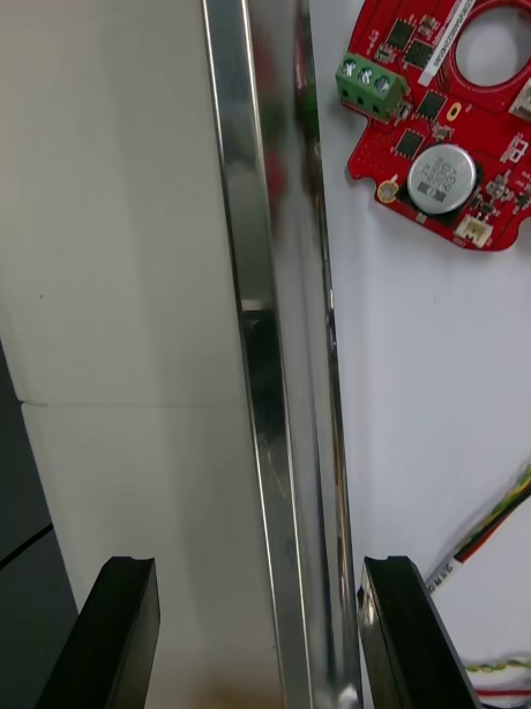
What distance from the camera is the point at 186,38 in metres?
0.14

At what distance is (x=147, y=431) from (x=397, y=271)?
115 millimetres

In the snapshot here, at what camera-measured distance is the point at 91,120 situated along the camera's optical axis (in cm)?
15.0

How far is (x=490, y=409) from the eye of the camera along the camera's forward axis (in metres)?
0.15

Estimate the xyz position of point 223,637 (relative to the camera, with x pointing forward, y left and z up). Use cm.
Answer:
(21.5, 2.0, -13.4)

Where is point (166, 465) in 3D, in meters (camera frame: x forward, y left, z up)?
(0.190, 0.041, -0.046)

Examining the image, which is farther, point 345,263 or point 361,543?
point 361,543

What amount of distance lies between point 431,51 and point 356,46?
2.0 cm

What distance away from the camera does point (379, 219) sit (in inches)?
5.47

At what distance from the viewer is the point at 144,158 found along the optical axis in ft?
0.49

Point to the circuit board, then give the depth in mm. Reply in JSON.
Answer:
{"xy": [454, 107], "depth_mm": 120}

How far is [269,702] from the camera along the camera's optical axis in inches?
8.75

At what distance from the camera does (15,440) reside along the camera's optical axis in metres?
0.20

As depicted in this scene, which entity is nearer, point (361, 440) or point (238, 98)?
point (238, 98)

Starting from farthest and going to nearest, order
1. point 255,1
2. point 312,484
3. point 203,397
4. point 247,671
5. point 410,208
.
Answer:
point 247,671, point 203,397, point 312,484, point 410,208, point 255,1

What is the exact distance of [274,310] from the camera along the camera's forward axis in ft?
0.41

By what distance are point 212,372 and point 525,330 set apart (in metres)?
0.10

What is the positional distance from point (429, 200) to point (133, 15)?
0.352 ft
